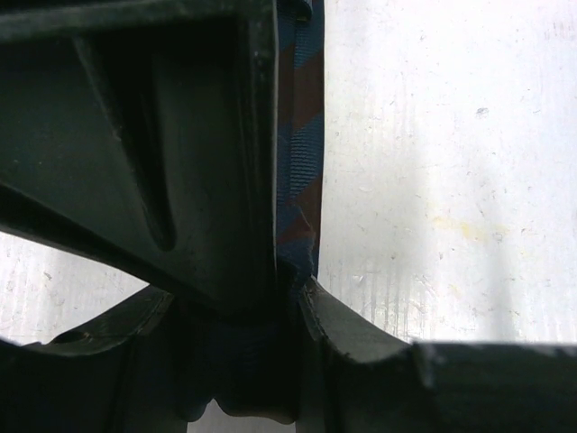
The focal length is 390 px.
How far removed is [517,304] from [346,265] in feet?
0.22

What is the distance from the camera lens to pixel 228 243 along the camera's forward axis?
0.08m

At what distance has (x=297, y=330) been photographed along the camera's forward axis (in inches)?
4.05

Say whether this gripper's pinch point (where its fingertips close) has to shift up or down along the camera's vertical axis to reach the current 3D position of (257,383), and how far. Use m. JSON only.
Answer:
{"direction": "down", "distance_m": 0.031}

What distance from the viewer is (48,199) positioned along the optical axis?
0.222 ft

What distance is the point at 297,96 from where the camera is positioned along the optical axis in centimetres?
17.2

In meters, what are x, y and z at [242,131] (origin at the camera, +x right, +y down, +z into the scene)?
(-0.007, -0.014, 0.062)

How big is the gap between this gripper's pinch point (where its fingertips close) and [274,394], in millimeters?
49

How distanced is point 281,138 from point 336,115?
26 mm

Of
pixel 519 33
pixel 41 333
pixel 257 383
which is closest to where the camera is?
pixel 257 383

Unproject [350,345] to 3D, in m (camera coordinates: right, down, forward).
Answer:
(0.011, 0.022, 0.069)

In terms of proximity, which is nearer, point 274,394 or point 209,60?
point 209,60

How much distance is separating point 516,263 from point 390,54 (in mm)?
103

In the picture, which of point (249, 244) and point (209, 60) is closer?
point (209, 60)

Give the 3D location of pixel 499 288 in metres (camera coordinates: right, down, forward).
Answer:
(0.082, 0.028, 0.157)

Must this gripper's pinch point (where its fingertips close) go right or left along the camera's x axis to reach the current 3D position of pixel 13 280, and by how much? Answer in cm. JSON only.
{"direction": "left", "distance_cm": 9.6}

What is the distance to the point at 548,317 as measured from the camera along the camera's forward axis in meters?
0.15

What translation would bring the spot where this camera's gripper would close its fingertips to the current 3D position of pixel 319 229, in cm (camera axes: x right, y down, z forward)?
(2.9, -1.3, 1.1)

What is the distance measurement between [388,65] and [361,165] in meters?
0.05

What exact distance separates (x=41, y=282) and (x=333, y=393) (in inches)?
5.56

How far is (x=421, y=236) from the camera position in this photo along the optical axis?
0.526 feet

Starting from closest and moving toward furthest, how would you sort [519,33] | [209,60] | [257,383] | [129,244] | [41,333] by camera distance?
[209,60] < [129,244] < [257,383] < [41,333] < [519,33]

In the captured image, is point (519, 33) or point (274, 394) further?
point (519, 33)

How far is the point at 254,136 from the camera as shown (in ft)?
0.20

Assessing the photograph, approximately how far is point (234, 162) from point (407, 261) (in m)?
0.11

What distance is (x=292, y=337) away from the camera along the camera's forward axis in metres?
0.11

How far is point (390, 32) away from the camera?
181 mm
